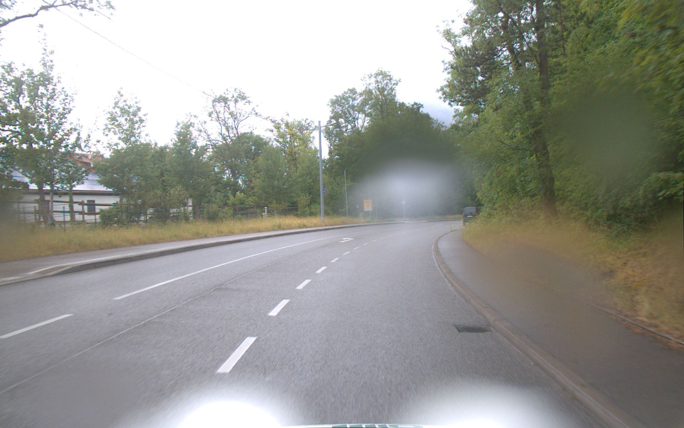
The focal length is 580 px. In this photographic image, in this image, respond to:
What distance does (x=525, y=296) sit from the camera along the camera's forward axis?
30.4 feet

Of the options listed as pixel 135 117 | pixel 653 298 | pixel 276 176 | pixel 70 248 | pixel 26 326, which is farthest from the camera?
pixel 276 176

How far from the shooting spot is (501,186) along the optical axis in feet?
65.8

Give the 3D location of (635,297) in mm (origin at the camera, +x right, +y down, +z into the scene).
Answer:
(3600, 1044, 7210)

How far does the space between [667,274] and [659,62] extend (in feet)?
9.51

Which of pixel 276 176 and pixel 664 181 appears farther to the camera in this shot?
pixel 276 176

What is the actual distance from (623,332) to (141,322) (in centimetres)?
593

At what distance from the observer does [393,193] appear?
76.3 meters

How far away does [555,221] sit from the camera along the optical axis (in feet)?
51.0

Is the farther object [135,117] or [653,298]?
[135,117]

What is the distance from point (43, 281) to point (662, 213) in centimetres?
1272

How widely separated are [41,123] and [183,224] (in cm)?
902

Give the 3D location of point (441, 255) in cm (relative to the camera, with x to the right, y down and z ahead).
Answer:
(295, 135, 1809)

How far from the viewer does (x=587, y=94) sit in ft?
38.5

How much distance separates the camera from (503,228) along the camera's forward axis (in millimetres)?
19582

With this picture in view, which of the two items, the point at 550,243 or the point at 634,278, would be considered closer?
the point at 634,278

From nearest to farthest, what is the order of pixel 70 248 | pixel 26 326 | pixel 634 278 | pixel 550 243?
pixel 26 326 < pixel 634 278 < pixel 550 243 < pixel 70 248

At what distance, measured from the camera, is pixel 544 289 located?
9770mm

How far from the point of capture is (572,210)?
1535 centimetres

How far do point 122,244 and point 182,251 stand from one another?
403 cm

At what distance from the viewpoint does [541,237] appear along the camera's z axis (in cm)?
1325

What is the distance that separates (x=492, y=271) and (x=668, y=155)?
414cm

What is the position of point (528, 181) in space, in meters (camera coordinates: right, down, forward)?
(6.07, -0.93, 19.31)
